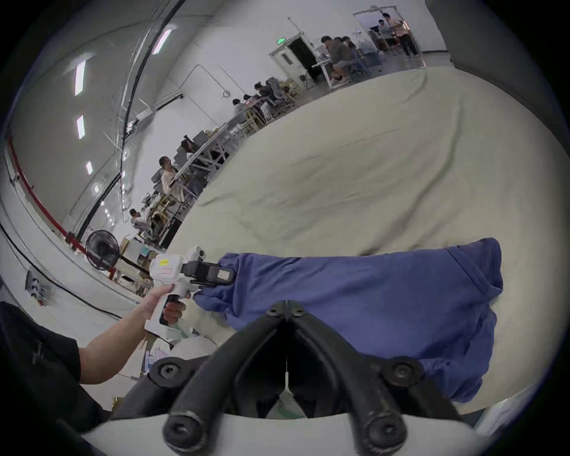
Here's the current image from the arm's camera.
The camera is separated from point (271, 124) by 1.204 meters.
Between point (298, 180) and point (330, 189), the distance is 0.121 meters.
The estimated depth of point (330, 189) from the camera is 0.356 meters.
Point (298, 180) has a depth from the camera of 0.449 meters.
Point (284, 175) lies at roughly 0.515 meters from the camera.
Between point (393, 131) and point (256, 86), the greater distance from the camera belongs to point (256, 86).
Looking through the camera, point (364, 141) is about 0.380 meters away.
